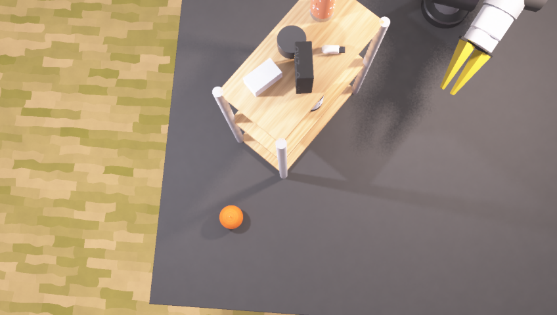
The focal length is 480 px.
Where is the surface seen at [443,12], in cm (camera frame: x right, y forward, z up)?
(46.4, 135.2, 40.9)

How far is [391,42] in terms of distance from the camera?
1.39m

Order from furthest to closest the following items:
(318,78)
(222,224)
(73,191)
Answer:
1. (73,191)
2. (222,224)
3. (318,78)

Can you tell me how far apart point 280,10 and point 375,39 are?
0.49 meters

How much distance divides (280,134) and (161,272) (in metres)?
0.61

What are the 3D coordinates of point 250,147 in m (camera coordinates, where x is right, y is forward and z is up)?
(-0.077, 1.334, 0.028)

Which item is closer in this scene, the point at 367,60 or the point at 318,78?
the point at 318,78

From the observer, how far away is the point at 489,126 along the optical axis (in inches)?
52.64

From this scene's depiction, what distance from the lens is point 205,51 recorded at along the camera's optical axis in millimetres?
1393

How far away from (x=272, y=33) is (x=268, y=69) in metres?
0.09

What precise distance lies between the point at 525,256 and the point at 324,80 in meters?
0.79

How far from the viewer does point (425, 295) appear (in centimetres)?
126.4

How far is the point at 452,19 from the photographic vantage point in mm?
1356

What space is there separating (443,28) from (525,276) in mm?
717

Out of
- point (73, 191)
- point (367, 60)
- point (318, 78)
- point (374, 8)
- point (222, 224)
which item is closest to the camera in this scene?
point (318, 78)

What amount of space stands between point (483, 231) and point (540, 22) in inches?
24.82

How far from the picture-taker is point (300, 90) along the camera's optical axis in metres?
0.89

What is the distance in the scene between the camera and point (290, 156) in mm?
1319

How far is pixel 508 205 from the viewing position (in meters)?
1.30

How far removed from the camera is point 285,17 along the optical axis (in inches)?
36.96

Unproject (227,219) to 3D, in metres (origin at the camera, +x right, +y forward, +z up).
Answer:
(-0.132, 1.253, -0.161)

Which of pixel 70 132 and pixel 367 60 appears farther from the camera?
pixel 70 132

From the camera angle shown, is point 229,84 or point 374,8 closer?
point 229,84
